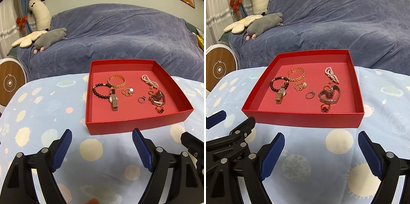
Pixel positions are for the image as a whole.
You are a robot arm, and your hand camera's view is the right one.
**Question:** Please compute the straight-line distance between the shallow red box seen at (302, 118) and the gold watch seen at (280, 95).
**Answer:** around 10.5 centimeters

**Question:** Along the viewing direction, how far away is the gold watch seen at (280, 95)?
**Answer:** around 26.6 centimeters

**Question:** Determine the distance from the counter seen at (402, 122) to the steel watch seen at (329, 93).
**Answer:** around 17.5 centimeters

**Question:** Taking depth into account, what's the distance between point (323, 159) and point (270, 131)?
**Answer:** around 12.2 centimeters

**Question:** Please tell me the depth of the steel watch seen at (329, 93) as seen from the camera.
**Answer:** around 23.9 centimeters

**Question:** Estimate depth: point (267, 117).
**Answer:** around 21.0 centimeters

